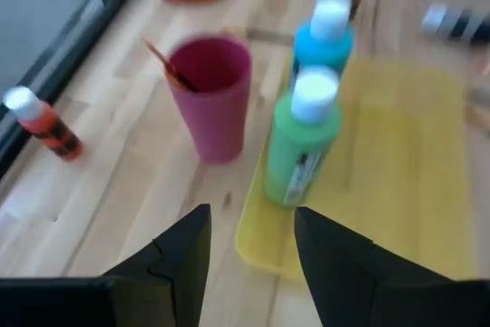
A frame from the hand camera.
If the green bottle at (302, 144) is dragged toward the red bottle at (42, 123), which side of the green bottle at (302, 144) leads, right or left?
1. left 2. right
1
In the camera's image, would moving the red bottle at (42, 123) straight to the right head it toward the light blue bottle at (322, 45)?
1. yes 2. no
1
